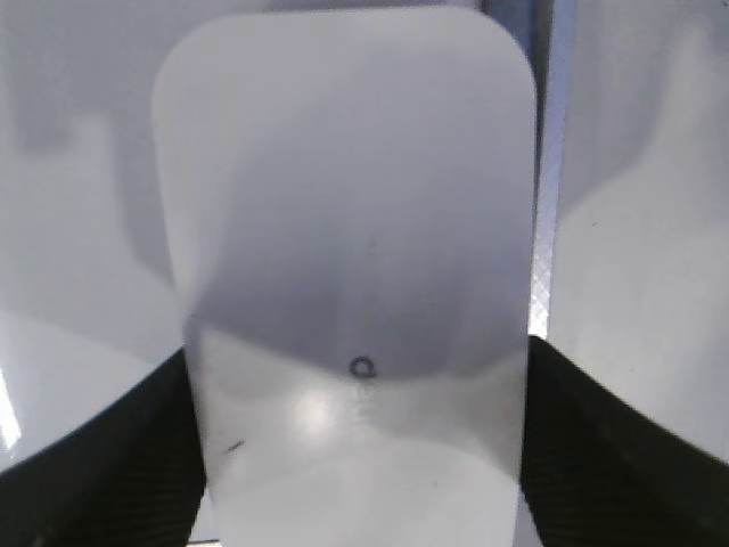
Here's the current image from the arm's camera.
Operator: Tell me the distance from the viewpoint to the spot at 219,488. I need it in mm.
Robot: 105 mm
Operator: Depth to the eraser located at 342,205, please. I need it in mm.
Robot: 88 mm
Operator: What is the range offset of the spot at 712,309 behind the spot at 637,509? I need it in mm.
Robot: 85 mm
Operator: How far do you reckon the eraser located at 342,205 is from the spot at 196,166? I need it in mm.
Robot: 23 mm
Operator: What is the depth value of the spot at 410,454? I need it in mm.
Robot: 103 mm
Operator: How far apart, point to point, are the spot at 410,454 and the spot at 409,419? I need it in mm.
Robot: 7 mm
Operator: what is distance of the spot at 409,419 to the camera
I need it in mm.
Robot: 101 mm
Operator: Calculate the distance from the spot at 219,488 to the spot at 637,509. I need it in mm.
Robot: 72 mm
